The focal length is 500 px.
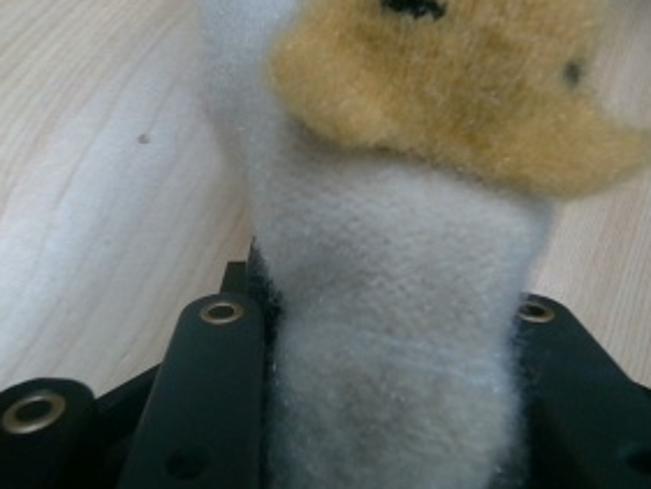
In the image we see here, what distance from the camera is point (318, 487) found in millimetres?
67

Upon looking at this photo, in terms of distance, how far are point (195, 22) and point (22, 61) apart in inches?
2.64

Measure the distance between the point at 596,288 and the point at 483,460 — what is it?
16.0 cm

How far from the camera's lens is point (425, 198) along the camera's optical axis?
0.210 feet

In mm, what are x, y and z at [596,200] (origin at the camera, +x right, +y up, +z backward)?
(114, 19, -214)

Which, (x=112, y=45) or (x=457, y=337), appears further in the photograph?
(x=112, y=45)

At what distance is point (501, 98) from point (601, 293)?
16.7 cm

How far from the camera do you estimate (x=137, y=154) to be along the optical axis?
17.8 cm

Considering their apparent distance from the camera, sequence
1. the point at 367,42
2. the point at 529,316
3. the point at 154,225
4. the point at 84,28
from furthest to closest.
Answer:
1. the point at 84,28
2. the point at 154,225
3. the point at 529,316
4. the point at 367,42

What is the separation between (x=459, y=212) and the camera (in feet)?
0.21

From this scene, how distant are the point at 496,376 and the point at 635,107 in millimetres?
229

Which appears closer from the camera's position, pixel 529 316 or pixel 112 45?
pixel 529 316

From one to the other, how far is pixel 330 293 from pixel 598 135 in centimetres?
3.9

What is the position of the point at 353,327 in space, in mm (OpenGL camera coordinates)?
(4, -11, -68)

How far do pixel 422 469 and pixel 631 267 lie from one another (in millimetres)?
182

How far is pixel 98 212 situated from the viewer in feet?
0.55

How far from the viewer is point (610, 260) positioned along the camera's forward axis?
20.5 centimetres

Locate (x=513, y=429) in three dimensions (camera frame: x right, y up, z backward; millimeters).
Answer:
(24, -24, -65)

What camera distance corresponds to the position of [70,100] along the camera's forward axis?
7.09 inches

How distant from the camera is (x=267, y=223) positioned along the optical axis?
0.07m

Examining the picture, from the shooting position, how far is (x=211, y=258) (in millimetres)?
170

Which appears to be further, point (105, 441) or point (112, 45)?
point (112, 45)

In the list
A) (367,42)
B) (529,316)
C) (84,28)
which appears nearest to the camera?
(367,42)
